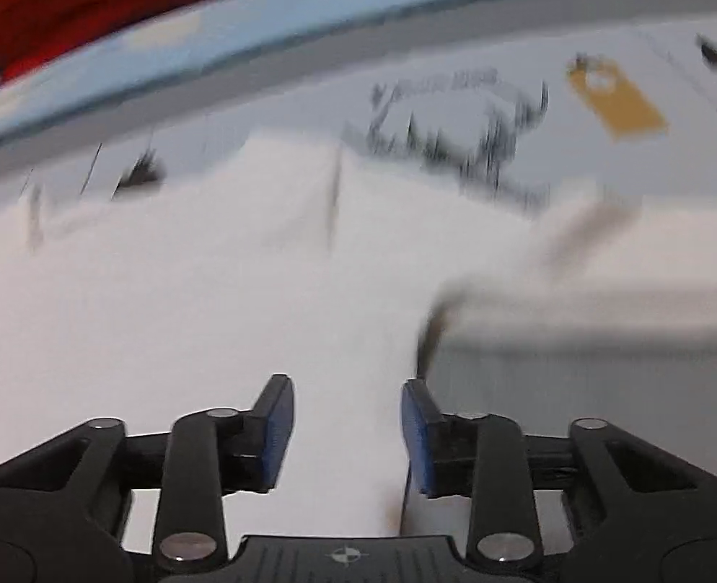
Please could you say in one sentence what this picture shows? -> It shows a blurry close view of white cloth spread out on a pale, decorated surface, with an open gripper in front of it.
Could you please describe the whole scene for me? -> A dark two-fingered gripper is open over a large piece of white fabric, which lies on a pale surface with printed designs. Bluish and red material can be seen towards the top left. The picture is rather blurry.
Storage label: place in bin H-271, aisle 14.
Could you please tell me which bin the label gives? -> The label gives bin H-271.
What is the depth value of the point at (x=497, y=81)? Round it. -> 47 cm
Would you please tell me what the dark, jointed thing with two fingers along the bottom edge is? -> A robot gripper
